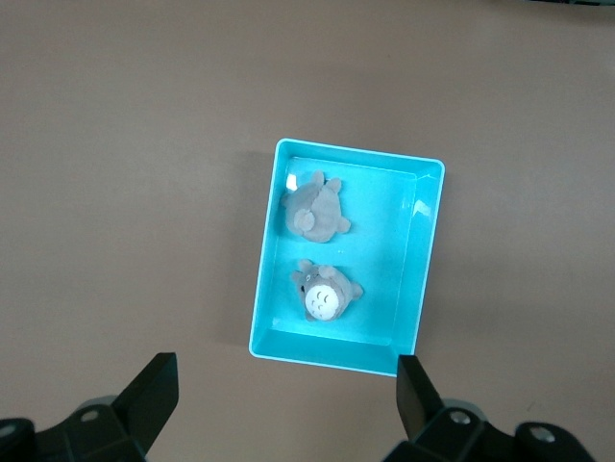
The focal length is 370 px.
How far does the hand need to go straight ahead to be even with the plush toy at 325,291?
A: 18.7 centimetres B: 12.7 centimetres C: 40.0 centimetres D: 27.3 centimetres

C

Q: lateral offset of the plush toy at 325,291 from the end effector's fingertips.
A: left 3.2 centimetres B: right 3.2 centimetres

B

